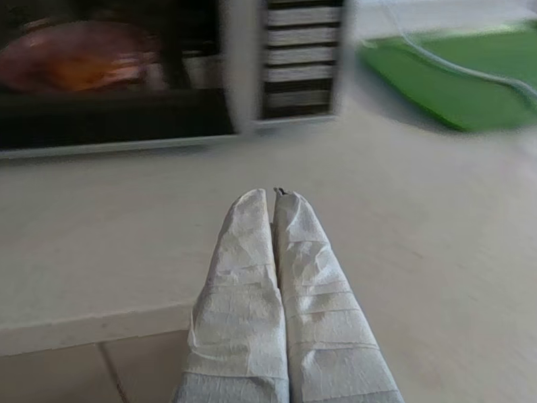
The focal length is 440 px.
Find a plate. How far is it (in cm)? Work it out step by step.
Position in the image: (76, 55)
Endpoints: (70, 22), (76, 91)
Size in the image = √((76 − 70)² + (91 − 22)²) = 69 px
True size ≈ 6.7 cm
Depth = focal length × true size ÷ size in the image = 440 × 6.7 ÷ 69 = 42.7 cm
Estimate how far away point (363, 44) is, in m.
0.749
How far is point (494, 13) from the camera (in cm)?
84.4
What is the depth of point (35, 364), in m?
0.396
